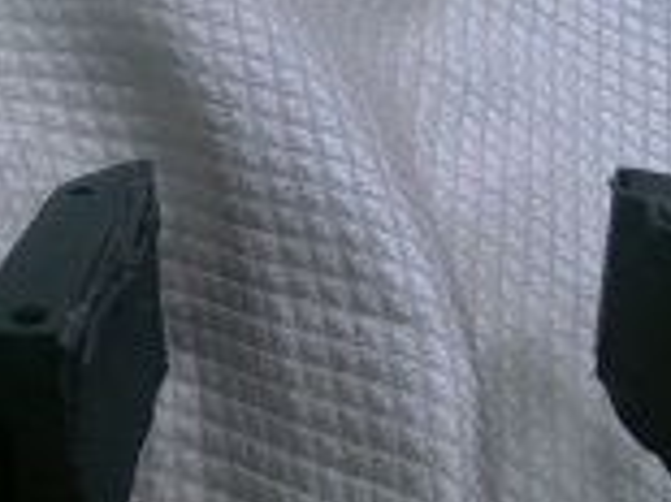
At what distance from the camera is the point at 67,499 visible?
0.216ft

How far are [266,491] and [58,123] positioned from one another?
0.047 metres

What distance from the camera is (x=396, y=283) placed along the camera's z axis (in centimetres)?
9.5

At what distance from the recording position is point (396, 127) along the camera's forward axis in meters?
0.108

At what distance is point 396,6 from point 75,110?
0.160 feet

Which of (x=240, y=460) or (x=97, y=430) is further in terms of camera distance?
(x=240, y=460)

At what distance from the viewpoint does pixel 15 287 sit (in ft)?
0.225

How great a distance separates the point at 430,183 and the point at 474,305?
17mm

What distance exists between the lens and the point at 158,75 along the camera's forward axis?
10.1 cm

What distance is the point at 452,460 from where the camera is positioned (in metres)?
0.091

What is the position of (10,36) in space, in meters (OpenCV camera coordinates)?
(-0.039, -0.026, 0.109)

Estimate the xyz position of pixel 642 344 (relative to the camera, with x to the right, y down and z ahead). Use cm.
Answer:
(2.7, 0.8, 8.6)

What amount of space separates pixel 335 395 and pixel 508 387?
0.028 meters

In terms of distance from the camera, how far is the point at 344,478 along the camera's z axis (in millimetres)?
94

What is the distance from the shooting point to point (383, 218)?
97mm

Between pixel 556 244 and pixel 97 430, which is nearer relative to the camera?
pixel 97 430

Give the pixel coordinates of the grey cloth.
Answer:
[413,140]
